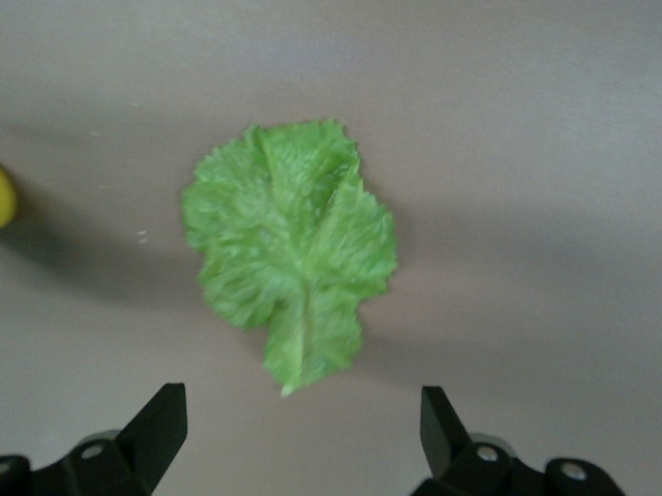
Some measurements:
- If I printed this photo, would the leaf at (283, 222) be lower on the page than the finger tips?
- No.
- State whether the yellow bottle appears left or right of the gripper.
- Pretty sure it's left.
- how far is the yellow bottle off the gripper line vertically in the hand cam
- 84 mm up in the tool frame.
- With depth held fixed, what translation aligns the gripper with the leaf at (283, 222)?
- 15 mm to the left and 68 mm up.
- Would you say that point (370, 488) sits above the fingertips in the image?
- No.
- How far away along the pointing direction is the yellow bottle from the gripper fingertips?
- 77 mm more.
